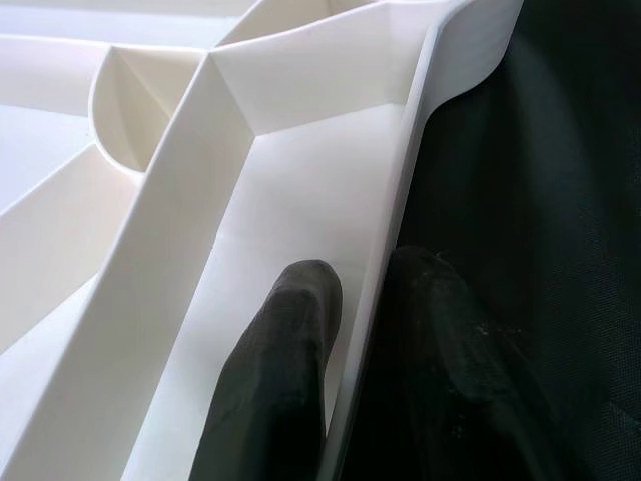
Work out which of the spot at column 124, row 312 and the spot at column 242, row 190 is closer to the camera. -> The spot at column 124, row 312
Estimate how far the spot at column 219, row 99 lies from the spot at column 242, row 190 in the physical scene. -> About 3.2 cm
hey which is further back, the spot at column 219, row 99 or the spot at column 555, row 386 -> The spot at column 219, row 99
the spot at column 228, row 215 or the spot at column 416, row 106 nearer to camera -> The spot at column 416, row 106
